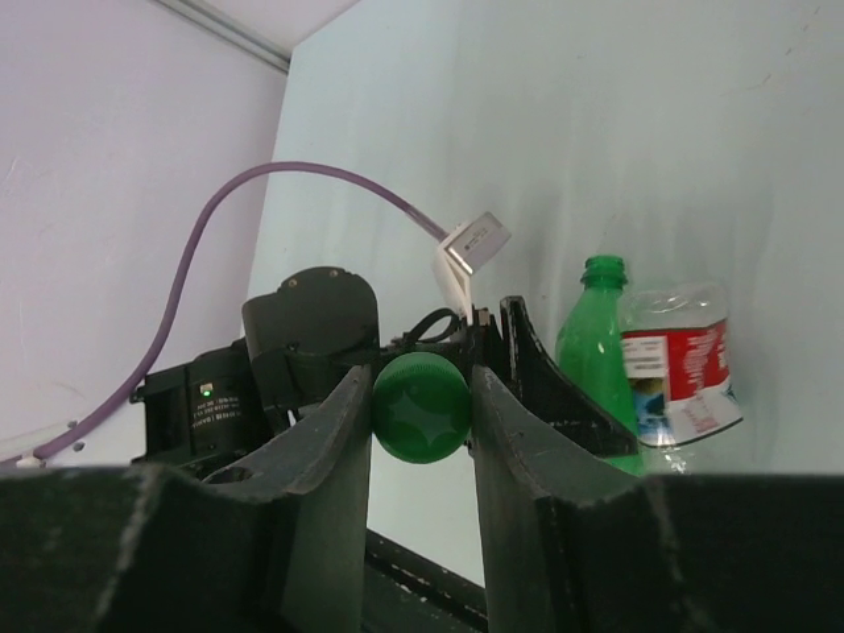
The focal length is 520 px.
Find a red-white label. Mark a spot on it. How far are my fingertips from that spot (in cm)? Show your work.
Where the fingertips would meet: pixel (423, 377), depth ≈ 14.9 cm
Red-white label: pixel (678, 372), depth ≈ 29.2 cm
Ahead = object depth - fingertip depth = 29.2 - 14.9 = 14.3 cm
Right of the fingertips ≈ 14.4 cm
Down from the fingertips ≈ 1.3 cm
Straight-line distance = √(ahead² + right² + down²) = √(14.3² + 14.4² + 1.3²) = 20.3 cm
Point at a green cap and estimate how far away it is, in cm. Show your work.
Location: (420, 392)
Opposite edges: (421, 352), (421, 463)
Size in the image = 463 - 352 = 111 px
Real size ≈ 3.1 cm
Distance from the camera = focal length · real size / size in the image = 520 · 3.1 / 111 = 14.5 cm
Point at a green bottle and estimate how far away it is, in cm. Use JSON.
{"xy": [578, 359], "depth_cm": 33.2}
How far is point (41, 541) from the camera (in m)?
0.03
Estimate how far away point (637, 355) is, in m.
0.31
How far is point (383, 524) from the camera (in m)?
0.53
